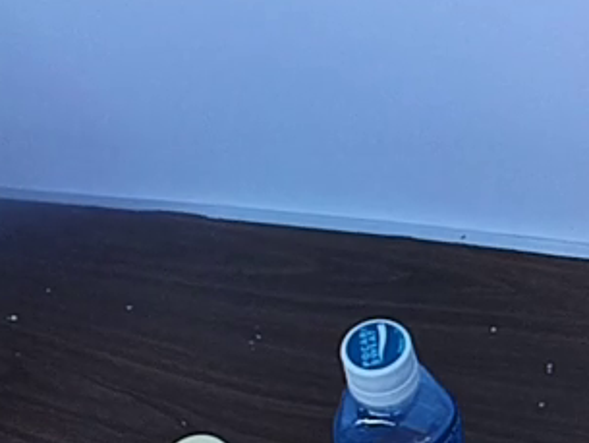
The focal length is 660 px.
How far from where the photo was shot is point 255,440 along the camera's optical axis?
0.480 m

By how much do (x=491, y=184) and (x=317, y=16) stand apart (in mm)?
217

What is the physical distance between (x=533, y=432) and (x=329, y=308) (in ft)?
0.688

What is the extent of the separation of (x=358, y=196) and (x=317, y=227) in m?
0.051

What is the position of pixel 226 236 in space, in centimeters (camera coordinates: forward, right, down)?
(67.1, -6.9, 1.5)

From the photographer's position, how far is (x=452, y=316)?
0.535m

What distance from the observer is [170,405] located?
52.1 cm

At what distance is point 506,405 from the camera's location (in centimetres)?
45.7

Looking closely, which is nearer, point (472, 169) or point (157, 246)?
point (472, 169)

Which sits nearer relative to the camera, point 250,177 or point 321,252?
point 321,252

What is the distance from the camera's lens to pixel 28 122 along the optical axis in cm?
75.9

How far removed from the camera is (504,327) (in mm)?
515

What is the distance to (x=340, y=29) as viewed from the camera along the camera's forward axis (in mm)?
538

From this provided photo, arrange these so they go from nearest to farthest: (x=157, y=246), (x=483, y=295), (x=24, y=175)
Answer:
(x=483, y=295), (x=157, y=246), (x=24, y=175)

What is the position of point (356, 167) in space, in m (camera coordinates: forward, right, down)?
(0.623, 0.058, -0.051)

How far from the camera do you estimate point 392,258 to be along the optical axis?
23.73 inches

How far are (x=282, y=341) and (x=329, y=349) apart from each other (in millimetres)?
42

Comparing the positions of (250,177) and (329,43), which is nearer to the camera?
(329,43)

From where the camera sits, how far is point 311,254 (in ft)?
2.054

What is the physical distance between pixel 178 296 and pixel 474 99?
323 mm

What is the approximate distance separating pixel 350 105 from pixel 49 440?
1.286 feet

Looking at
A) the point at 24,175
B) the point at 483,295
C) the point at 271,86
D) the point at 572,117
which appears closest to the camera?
the point at 572,117

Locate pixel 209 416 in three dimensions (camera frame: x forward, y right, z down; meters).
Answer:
(0.504, -0.071, 0.152)
